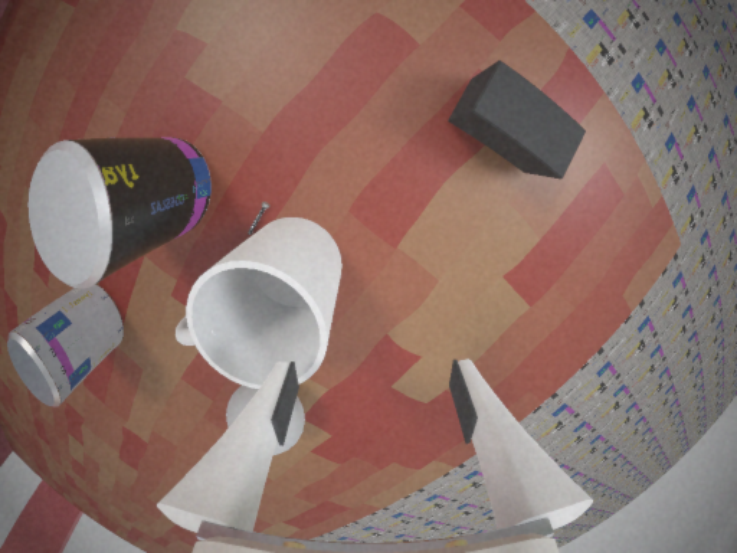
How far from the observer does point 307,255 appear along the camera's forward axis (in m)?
0.153

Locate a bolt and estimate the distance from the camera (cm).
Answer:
[264, 206], 19.8 cm

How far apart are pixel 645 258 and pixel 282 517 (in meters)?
0.585

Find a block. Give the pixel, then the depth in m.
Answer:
(518, 121), 0.137 m

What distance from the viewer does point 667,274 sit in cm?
95.3

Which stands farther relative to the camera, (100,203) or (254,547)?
(100,203)

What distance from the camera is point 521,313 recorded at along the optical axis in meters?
0.237

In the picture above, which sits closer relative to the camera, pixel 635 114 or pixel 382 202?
pixel 382 202

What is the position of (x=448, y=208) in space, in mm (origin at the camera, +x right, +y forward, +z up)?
(55, 205, 47)

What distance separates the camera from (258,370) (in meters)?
0.155

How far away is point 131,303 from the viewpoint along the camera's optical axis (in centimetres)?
23.1

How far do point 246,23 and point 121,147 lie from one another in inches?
4.91

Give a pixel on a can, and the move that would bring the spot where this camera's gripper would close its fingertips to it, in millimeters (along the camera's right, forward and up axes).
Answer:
(114, 202), offset (-111, -24, 72)

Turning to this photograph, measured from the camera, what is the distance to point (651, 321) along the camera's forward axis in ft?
3.423

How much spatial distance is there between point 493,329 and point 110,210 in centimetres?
26.6

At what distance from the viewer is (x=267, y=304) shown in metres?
0.215

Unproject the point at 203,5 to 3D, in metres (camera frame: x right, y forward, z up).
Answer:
(-0.121, 0.143, 0.199)

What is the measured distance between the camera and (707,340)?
113.4cm

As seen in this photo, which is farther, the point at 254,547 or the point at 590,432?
the point at 590,432

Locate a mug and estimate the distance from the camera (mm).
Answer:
[265, 307], 211 mm

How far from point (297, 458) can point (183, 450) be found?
6.32 inches
